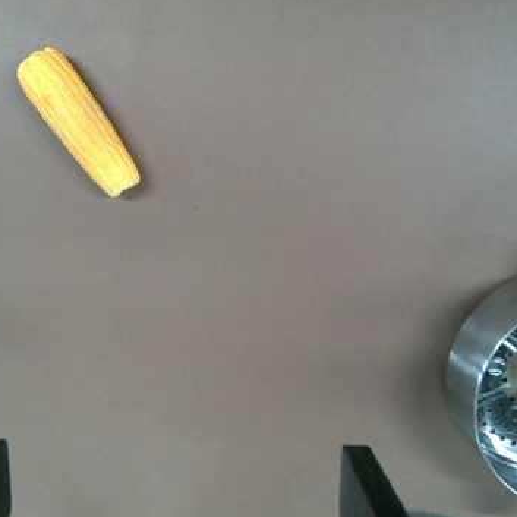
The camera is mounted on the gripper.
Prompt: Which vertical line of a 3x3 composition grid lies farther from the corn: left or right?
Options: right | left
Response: right

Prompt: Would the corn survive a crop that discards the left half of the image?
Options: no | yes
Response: no

